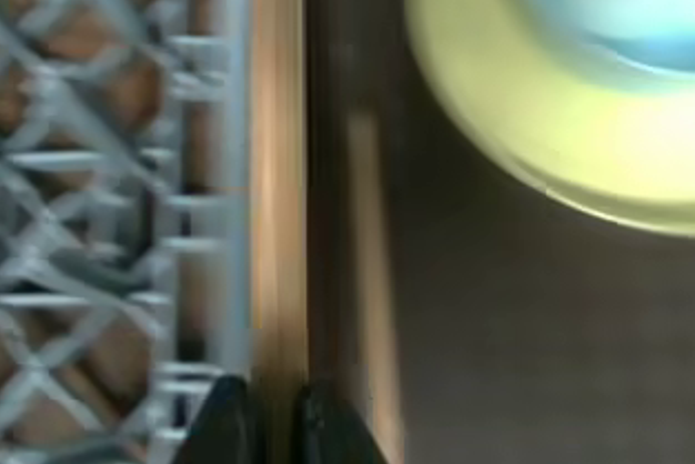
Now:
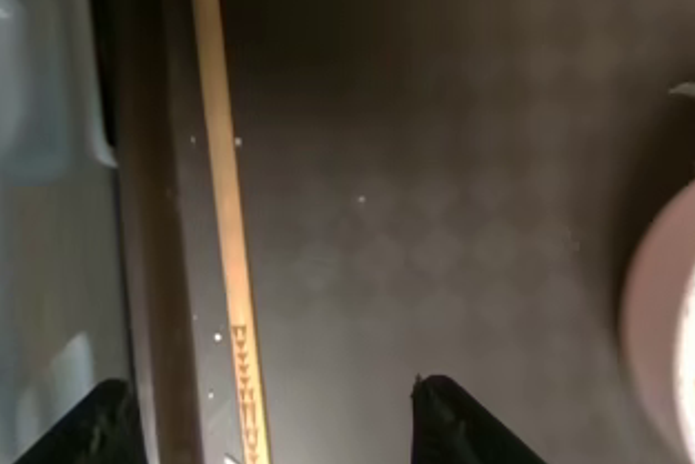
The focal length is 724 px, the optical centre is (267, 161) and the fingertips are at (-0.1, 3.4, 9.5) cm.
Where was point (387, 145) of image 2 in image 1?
[528, 448]
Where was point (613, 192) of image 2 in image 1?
out of view
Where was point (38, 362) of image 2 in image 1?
out of view
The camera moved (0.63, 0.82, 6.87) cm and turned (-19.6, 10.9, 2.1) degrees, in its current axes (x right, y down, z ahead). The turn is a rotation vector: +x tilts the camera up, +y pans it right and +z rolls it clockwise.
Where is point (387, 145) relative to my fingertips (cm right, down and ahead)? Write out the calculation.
Same point in image 1: (528, 448)
Lens distortion: small, but there's too little parallax to triangulate reliably
Depth by eye ≈ 20.9 cm
Right of the camera = (x − centre x) × depth / focal length = (387 − 267) × 20.9 / 724 = 3.5 cm
Down from the camera = (y − centre y) × depth / focal length = (145 − 161) × 20.9 / 724 = -0.5 cm
Offset = (right, down, depth) − fingertips = (3.5, -0.5, 20.9) − (-0.1, 3.4, 9.5) = (3.6, -3.9, 11.4) cm
Is that point where the fingertips would close? no
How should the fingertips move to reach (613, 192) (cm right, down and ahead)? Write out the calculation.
Same point in image 1: out of view, so can't triangulate
Depth by eye ≈ 21.4 cm
Right of the camera = (x − centre x) × depth / focal length = (613 − 267) × 21.4 / 724 = 10.2 cm
Down from the camera = (y − centre y) × depth / focal length = (192 − 161) × 21.4 / 724 = 0.9 cm
Offset = (right, down, depth) − fingertips = (10.2, 0.9, 21.4) − (-0.1, 3.4, 9.5) = (10.3, -2.5, 11.9) cm
Is that point where the fingertips would close? no
